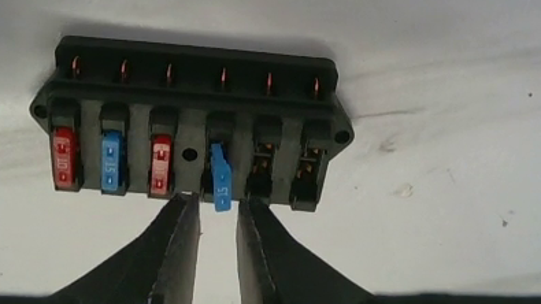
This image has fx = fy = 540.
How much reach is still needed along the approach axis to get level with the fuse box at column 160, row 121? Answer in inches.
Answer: 1.1
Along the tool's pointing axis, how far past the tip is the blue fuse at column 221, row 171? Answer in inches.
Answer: 0.6
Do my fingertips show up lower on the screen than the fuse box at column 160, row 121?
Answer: yes
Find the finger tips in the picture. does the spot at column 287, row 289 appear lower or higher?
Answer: lower
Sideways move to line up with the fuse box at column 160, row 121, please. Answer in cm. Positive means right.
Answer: -1.4
